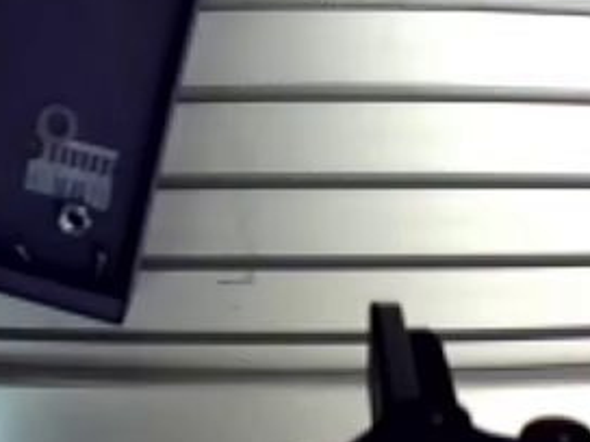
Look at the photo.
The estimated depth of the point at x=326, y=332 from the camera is 503 millimeters.
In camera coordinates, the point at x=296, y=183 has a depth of 467 millimeters.
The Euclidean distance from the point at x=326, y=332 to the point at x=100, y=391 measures 147 millimeters.
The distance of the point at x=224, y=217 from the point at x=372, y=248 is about 86 millimeters.
